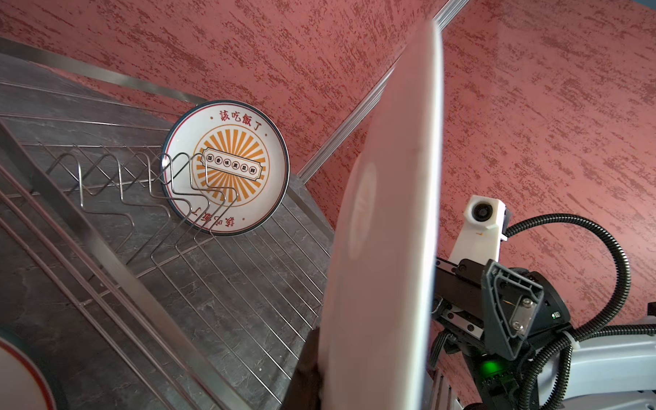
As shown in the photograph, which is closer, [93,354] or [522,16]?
[93,354]

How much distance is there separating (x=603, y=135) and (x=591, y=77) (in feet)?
0.48

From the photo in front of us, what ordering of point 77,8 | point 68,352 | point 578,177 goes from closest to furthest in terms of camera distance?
point 68,352 → point 77,8 → point 578,177

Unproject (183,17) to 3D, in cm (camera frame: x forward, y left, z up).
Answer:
(43.0, 25.2, 30.7)

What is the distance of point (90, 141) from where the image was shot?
1.110ft

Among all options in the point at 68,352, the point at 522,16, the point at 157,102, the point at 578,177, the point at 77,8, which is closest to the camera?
the point at 68,352

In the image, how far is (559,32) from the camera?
636 mm

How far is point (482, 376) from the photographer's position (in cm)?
27.7

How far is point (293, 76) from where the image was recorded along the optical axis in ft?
2.09

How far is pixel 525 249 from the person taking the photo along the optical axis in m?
0.62

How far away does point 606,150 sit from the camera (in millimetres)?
566

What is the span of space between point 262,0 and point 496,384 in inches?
26.54

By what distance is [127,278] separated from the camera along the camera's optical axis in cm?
15.4

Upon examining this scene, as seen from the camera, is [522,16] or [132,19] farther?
[522,16]

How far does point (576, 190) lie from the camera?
58.3cm

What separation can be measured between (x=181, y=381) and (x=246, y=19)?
55.7 centimetres

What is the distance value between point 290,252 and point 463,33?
32.22 inches

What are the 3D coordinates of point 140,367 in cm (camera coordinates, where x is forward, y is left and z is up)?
(22.1, 16.5, -13.4)

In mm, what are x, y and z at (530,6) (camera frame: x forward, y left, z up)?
(676, -577, 528)

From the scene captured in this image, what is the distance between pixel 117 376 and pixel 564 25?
1.08 m

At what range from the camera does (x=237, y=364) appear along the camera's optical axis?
0.28 metres

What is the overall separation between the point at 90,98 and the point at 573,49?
106.3 centimetres

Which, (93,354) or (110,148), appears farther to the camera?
(110,148)
